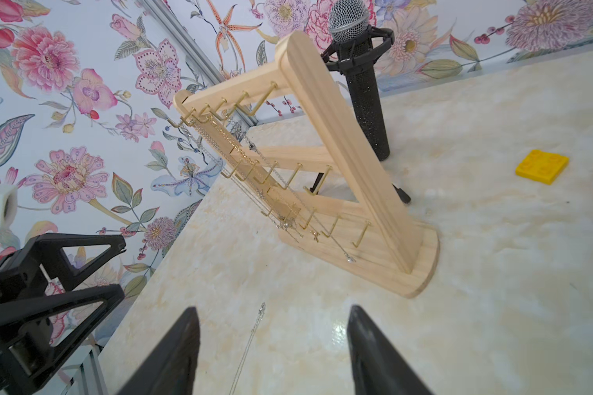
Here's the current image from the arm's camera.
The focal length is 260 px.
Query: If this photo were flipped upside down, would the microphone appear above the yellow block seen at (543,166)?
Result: No.
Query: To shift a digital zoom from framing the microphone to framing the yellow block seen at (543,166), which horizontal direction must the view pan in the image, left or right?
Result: Right.
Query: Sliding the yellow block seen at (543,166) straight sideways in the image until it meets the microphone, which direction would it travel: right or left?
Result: Left.
